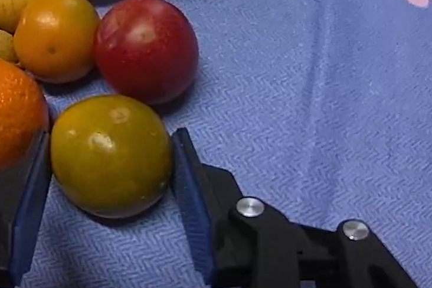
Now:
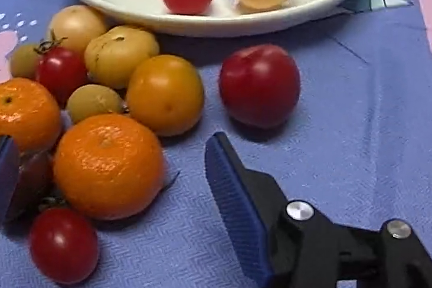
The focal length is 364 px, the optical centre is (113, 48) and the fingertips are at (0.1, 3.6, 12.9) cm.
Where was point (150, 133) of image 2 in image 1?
[28, 78]
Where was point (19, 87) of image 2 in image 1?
out of view
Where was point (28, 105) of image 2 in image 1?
out of view
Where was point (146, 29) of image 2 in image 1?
out of view
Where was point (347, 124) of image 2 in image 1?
[282, 72]
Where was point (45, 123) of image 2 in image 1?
out of view
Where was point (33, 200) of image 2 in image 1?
out of view
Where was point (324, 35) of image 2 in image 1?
out of view
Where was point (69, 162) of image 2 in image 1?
out of view
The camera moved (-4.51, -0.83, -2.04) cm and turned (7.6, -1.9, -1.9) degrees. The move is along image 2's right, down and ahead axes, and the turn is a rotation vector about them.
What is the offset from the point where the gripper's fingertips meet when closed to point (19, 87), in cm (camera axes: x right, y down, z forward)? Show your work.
Match in image 1: out of view, so can't triangulate
Depth by eye ≈ 18.3 cm
Right of the camera ≈ -4.9 cm
Down from the camera ≈ 2.0 cm
Offset = (right, down, depth) − fingertips = (-4.9, 2.0, 18.3) − (0.1, 3.6, 12.9) = (-5.0, -1.6, 5.4) cm
Is that point where the fingertips would close? no
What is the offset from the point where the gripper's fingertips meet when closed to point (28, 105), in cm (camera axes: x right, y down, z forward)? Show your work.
Match in image 1: out of view, so can't triangulate
Depth by eye ≈ 17.5 cm
Right of the camera = (x − centre x) × depth / focal length = (28 − 113) × 17.5 / 364 = -4.1 cm
Down from the camera = (y − centre y) × depth / focal length = (105 − 48) × 17.5 / 364 = 2.7 cm
Offset = (right, down, depth) − fingertips = (-4.1, 2.7, 17.5) − (0.1, 3.6, 12.9) = (-4.2, -0.9, 4.6) cm
Is that point where the fingertips would close? no
